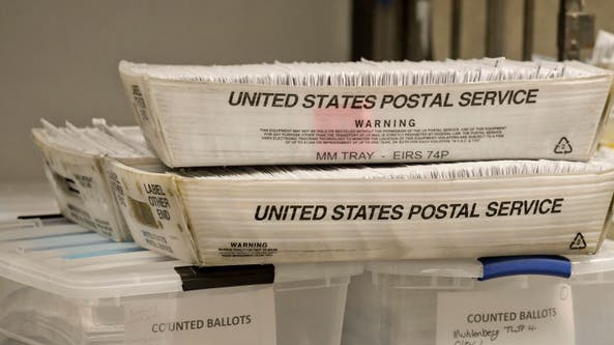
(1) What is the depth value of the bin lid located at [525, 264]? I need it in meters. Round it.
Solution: Somewhere near 1.77 meters.
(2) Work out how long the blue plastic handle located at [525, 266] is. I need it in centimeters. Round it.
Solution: Approximately 10 centimeters.
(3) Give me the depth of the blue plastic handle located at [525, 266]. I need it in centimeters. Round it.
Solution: I'd say 177 centimeters.
